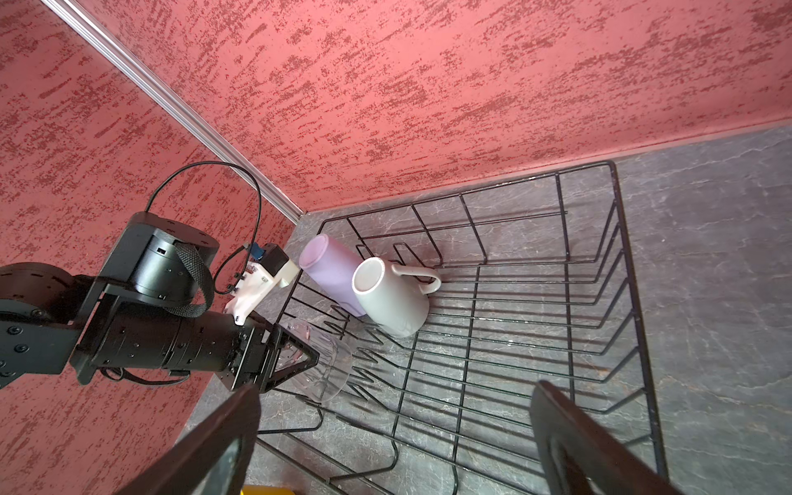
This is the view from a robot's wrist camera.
Q: For 'the gripper does not have the lilac tumbler on its ___ side' to be accurate in the camera view, which word goes in the blank, left or right?
A: right
Q: From the camera's view, if a tape measure were pulled out from the lilac tumbler to reach the gripper, which way would it extend, right or left?
A: right
